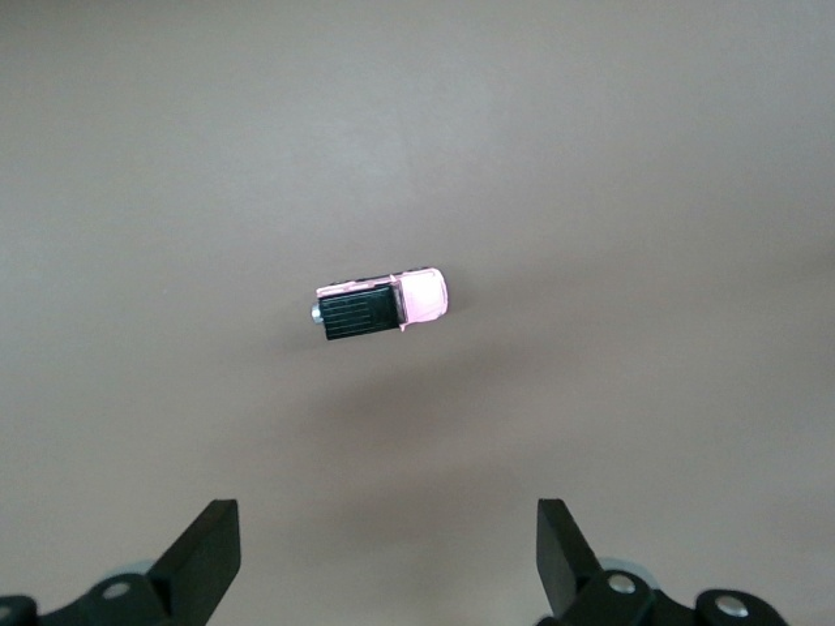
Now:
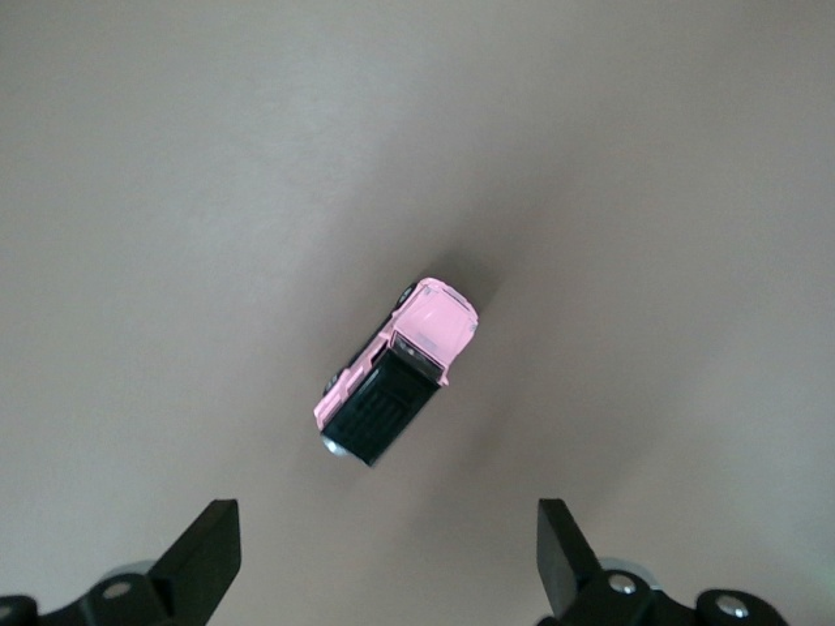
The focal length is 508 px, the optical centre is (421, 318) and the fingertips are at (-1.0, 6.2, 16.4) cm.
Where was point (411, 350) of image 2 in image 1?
[400, 297]
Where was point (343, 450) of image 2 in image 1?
[321, 319]
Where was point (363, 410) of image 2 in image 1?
[351, 305]
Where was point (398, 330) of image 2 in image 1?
[401, 282]
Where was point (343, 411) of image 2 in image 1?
[340, 298]
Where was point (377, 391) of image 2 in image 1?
[367, 301]
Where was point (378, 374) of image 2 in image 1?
[374, 293]
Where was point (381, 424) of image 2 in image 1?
[354, 321]
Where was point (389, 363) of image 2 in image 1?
[385, 292]
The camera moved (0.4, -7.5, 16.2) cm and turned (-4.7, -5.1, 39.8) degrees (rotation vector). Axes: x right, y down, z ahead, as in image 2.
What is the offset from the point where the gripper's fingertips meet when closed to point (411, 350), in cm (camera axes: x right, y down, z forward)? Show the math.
Match in image 1: (400, 297)
Lens distortion: small
Corrected for the turn = (400, 297) rotated by (4.7, 5.1, -39.8) degrees = (419, 262)
Shift in y = 262 − 350 = -88 px
Pixels from centre = 262 − 318 = -56 px
Depth = (focal length × move down − pixels from centre × move ahead) ÷ shift = (508 × (-7.5) − (-56) × 16.2) ÷ (-88) = (-3810 − (-907.2)) ÷ (-88) = -2902.8 ÷ (-88) = 33.0 cm
Right of the camera = (x − centre x) × depth ÷ focal length = (411 − 421) × 33.0 ÷ 508 = -0.6 cm
Down from the camera = (y − centre y) × depth ÷ focal length = (350 − 318) × 33.0 ÷ 508 = 2.1 cm
From the fingertips = (right, down, depth) − fingertips = (-0.6, 2.1, 33.0) − (-1.0, 6.2, 16.4) = (0.4, -4.1, 16.6) cm
Is that point where the fingertips would close? no
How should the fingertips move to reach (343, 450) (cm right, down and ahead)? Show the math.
Match in image 1: (321, 319)
Lens distortion: small
Corrected for the turn = (321, 319) rotated by (4.7, 5.1, -39.8) degrees = (374, 329)
Shift in y = 329 − 450 = -121 px
Pixels from centre = 329 − 318 = 11 px
Depth = (focal length × move down − pixels from centre × move ahead) ÷ shift = (508 × (-7.5) − 11 × 16.2) ÷ (-121) = (-3810 − 178.2) ÷ (-121) = -3988.2 ÷ (-121) = 33.0 cm
Right of the camera = (x − centre x) × depth ÷ focal length = (343 − 421) × 33.0 ÷ 508 = -5.1 cm
Down from the camera = (y − centre y) × depth ÷ focal length = (450 − 318) × 33.0 ÷ 508 = 8.6 cm
From the fingertips = (right, down, depth) − fingertips = (-5.1, 8.6, 33.0) − (-1.0, 6.2, 16.4) = (-4.1, 2.4, 16.6) cm
Is that point where the fingertips would close? no
